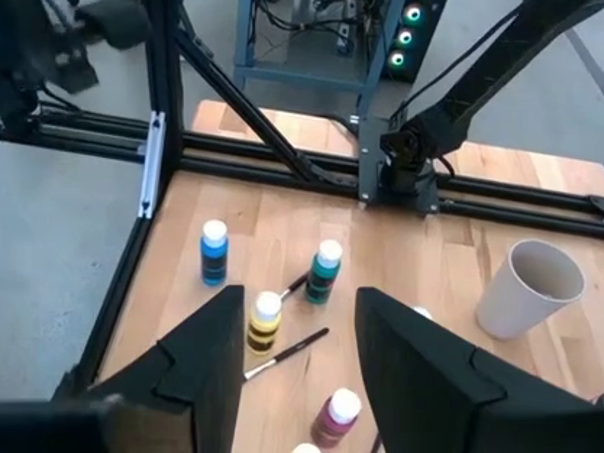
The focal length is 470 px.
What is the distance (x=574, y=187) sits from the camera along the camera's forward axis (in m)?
0.853

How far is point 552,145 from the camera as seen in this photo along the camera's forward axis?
2401 mm

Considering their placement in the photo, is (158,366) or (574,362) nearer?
(158,366)

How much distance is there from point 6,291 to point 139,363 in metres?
1.670

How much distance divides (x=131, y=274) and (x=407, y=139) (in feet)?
1.362

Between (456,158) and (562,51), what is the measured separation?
274.7cm

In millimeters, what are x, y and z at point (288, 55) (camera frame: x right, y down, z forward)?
(-63, -766, 2110)

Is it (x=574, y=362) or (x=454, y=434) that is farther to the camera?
(x=574, y=362)

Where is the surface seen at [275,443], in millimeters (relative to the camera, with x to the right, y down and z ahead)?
(-29, 233, 502)

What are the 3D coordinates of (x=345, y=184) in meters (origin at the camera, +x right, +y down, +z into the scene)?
(0.066, -0.066, 0.744)

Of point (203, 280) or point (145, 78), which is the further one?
point (145, 78)

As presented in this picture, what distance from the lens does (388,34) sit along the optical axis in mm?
1879

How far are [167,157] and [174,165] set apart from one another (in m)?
0.029

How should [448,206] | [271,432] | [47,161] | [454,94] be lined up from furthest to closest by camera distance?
[47,161] → [448,206] → [454,94] → [271,432]

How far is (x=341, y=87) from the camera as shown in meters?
2.047

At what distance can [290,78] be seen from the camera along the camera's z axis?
202.6 cm

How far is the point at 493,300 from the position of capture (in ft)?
1.967

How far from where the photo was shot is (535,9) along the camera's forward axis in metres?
0.471

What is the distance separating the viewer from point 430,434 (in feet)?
0.237

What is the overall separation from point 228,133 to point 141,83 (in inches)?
64.43

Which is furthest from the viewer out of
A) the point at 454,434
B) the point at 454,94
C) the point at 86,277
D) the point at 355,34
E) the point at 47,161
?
the point at 355,34

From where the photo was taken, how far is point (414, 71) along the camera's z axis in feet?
8.188

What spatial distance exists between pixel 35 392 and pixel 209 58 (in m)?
1.157
